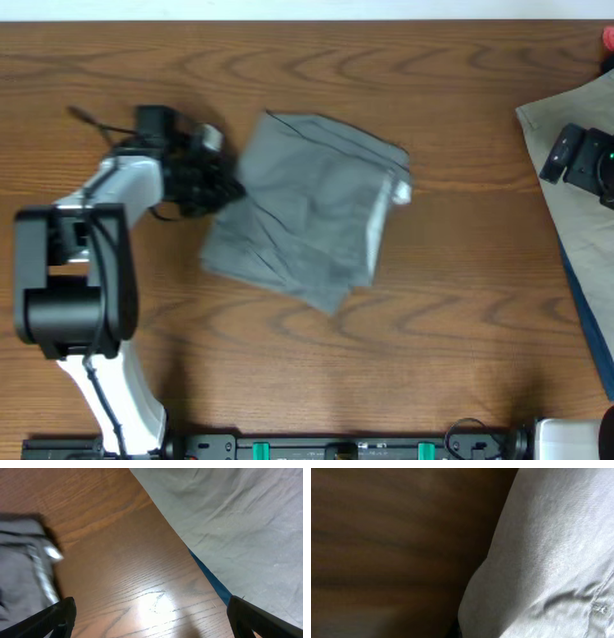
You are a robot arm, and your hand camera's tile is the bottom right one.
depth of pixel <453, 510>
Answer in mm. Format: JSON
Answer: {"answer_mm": 85}
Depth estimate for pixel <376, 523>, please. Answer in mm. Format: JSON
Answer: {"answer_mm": 68}
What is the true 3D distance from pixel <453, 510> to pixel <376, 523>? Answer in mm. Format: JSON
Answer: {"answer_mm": 32}
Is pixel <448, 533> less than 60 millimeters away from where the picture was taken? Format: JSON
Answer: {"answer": false}
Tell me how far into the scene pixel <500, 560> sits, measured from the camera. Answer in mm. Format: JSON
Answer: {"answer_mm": 96}
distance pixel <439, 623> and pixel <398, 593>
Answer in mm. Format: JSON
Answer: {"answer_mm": 29}
